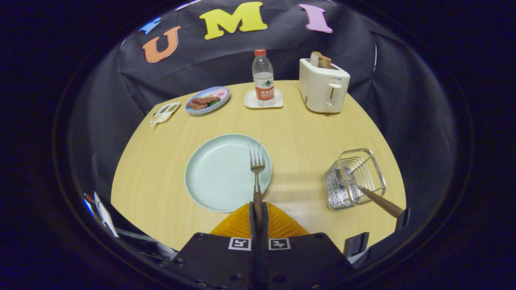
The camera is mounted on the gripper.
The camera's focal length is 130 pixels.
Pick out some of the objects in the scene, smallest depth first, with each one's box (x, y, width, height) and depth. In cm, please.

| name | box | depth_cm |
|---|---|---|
| light green plate | [185, 134, 87, 78] | 28.3 |
| bread slice | [310, 51, 22, 17] | 29.0 |
| plastic water bottle | [252, 49, 23, 57] | 30.0 |
| white toaster | [299, 59, 51, 54] | 30.2 |
| brown meat | [191, 97, 29, 7] | 46.1 |
| small white dish | [244, 89, 39, 20] | 46.5 |
| small white dish | [150, 102, 30, 24] | 49.8 |
| blue plate | [185, 87, 45, 28] | 51.9 |

